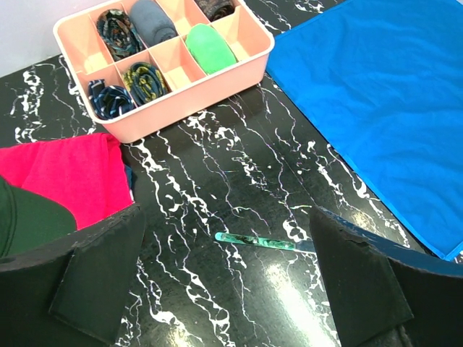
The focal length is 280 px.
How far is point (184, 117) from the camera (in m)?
0.490
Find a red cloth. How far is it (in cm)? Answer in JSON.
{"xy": [77, 171], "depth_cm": 41.7}
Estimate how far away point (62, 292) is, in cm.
7.4
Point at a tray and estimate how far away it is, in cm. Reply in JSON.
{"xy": [195, 90], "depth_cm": 43.2}
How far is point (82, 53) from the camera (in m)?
0.514
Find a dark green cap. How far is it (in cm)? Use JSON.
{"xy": [34, 220], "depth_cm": 37.6}
